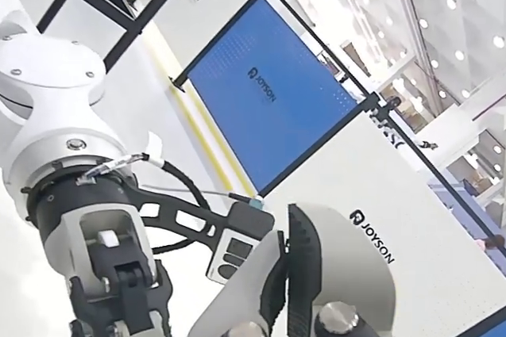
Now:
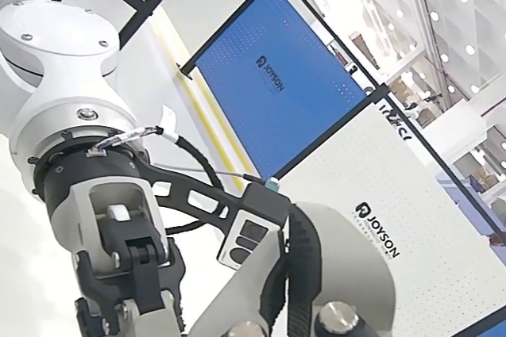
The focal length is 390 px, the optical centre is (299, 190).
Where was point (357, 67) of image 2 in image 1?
[347, 76]
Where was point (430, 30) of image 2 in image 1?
[419, 37]
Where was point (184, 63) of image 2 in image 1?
[176, 76]
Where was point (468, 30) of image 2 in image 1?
[457, 36]
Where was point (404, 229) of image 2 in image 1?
[398, 235]
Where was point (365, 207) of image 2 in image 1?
[358, 214]
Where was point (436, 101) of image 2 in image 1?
[428, 107]
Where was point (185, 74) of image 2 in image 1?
[177, 86]
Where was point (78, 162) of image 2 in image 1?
[68, 191]
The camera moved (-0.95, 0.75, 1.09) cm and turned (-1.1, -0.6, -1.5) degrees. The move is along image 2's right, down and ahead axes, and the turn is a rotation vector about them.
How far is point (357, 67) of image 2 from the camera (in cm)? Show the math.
Match in image 1: (347, 76)
Lens distortion: small
Without the rotation = (347, 76) rotated by (1.1, 0.6, 1.5) degrees = (355, 69)
Shift in x = 355 - 357 = -2 px, too small to triangulate
Depth ≈ 195.0 cm
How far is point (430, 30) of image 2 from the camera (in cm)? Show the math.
Match in image 1: (419, 37)
Lens distortion: small
Without the rotation = (419, 37) rotated by (1.1, 0.6, 1.5) degrees = (429, 31)
Shift in x = 429 - 430 = -1 px, too small to triangulate
Depth ≈ 549.3 cm
